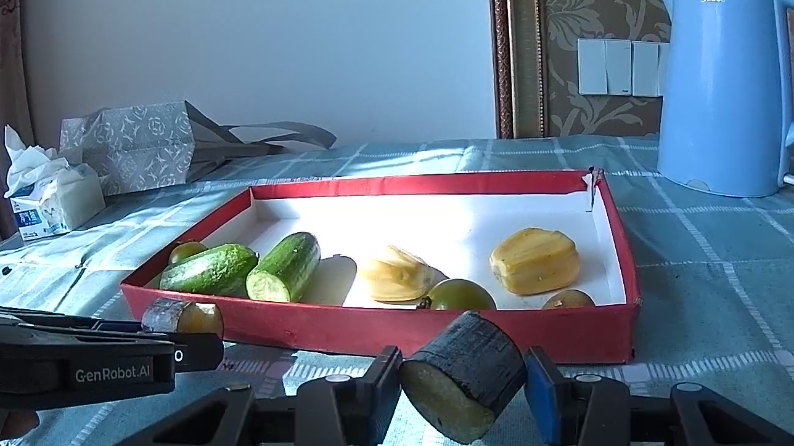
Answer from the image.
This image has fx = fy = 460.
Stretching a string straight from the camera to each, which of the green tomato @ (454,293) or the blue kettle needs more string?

The blue kettle

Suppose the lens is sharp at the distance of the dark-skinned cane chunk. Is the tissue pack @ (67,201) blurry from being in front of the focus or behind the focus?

Behind the focus

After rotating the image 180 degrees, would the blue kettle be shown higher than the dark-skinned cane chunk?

No

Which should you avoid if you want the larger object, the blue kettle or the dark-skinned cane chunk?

The dark-skinned cane chunk

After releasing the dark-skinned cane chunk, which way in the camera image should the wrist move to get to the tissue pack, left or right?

Left

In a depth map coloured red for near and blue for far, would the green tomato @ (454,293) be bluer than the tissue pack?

No

